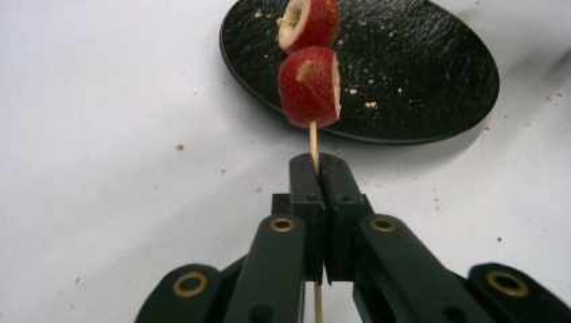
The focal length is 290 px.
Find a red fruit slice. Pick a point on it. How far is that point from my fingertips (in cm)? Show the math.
Where the fingertips would meet: pixel (310, 181), depth: about 11.4 cm
Red fruit slice: pixel (307, 78), depth: about 8.8 cm
Ahead = object depth - fingertip depth = 8.8 - 11.4 = -2.6 cm
Right of the fingertips: about -0.3 cm
Down from the fingertips: about -3.3 cm
Total distance = sqrt(ahead^2 + right^2 + down^2) = sqrt((-2.6)^2 + (-0.3)^2 + (-3.3)^2) = 4.2 cm
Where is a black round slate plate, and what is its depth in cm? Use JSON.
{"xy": [416, 65], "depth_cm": 23.0}
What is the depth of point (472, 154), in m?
0.19
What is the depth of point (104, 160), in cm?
16.8
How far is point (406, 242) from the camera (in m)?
0.06
